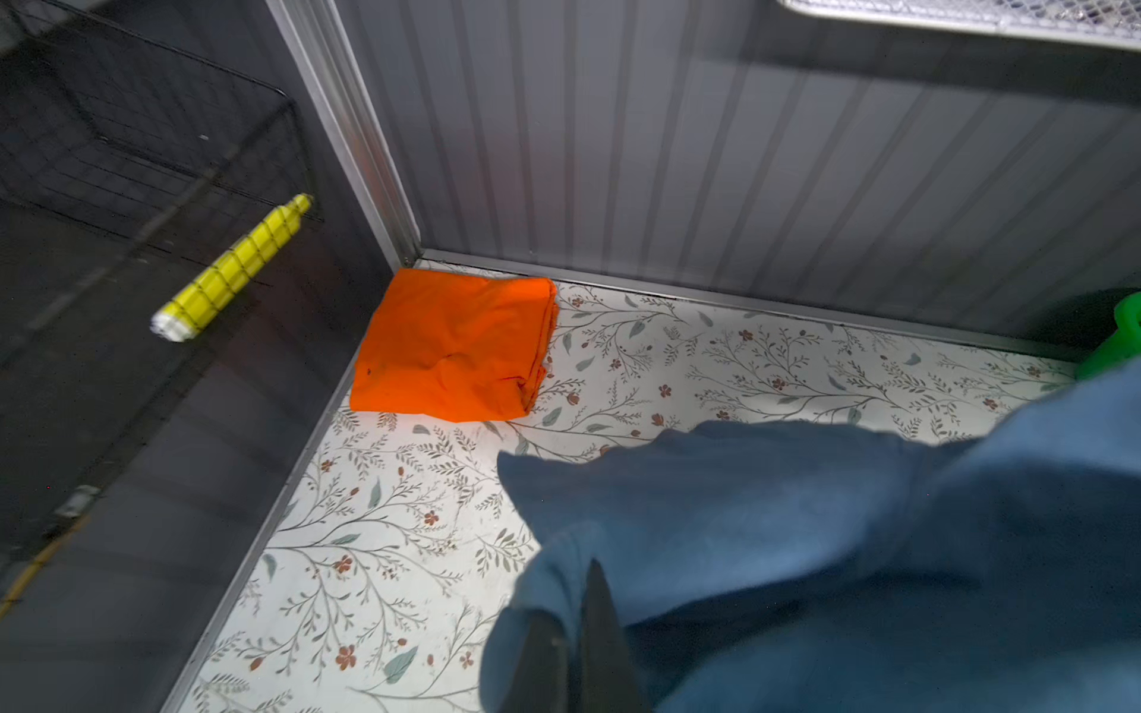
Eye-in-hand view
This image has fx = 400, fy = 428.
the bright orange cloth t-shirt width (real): 23 centimetres
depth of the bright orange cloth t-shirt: 51 centimetres
